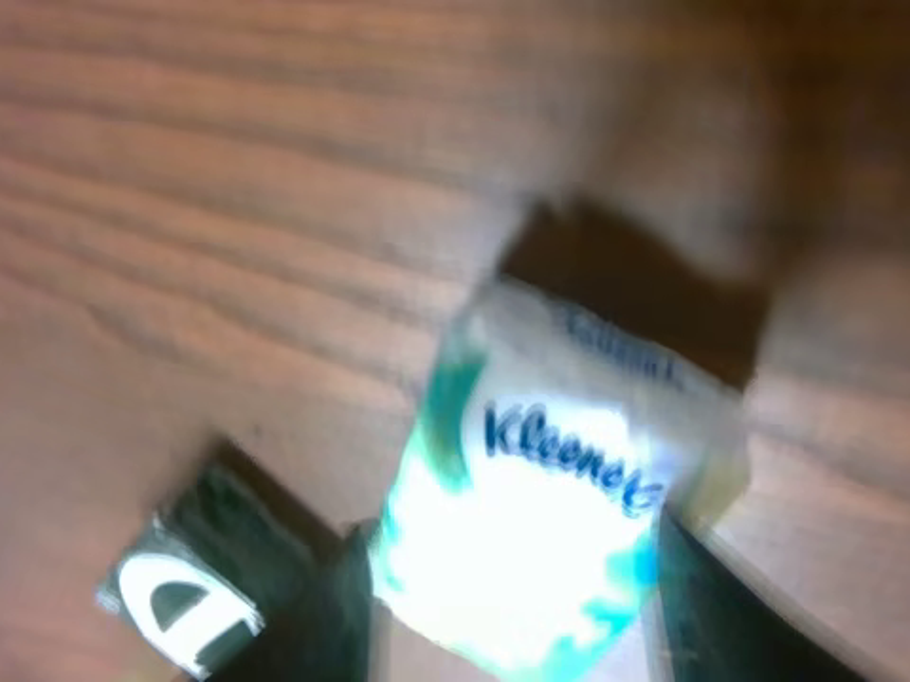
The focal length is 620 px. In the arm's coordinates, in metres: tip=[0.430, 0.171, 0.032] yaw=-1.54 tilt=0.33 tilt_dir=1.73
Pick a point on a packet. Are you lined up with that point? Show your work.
Packet: at (573, 432)
Where the gripper would land: (493, 563)
Gap right in the image: about 0.010 m
Gap up in the image: about 0.024 m
Image right, in the arm's axes = (cos(yaw), sin(yaw)) = (cos(-1.54), sin(-1.54)) = (0.031, -1.000)
Image up, in the arm's axes = (-sin(yaw), cos(yaw)) = (1.000, 0.031)
Move = gap right * image right + gap up * image up = 0.010 * (0.031, -1.000) + 0.024 * (1.000, 0.031) = (0.024, -0.009) m
Target = tip + move = (0.430, 0.171) + (0.024, -0.009) = (0.454, 0.162) m
Distance to move = sqrt(0.024^2 + (-0.009)^2) = 0.026 m
Lined up (within 0.02 m)? 0.026 >= 0.02, so no
